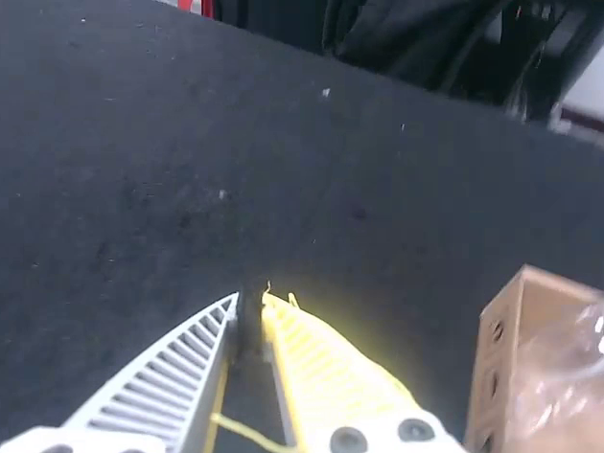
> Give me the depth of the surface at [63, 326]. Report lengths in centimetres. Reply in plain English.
23.9 centimeters or so.
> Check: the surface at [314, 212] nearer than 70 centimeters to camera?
Yes
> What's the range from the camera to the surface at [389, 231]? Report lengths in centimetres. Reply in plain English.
About 29.4 centimeters from the camera.
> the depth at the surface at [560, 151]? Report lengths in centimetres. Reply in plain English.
About 36.5 centimeters.
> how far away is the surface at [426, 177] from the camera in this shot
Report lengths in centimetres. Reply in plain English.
The camera is 33.0 centimeters from the surface at [426, 177].
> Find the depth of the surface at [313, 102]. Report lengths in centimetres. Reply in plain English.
Depth: 37.3 centimeters.
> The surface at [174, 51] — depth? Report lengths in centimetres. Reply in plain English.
The surface at [174, 51] sits about 39.6 centimeters away.
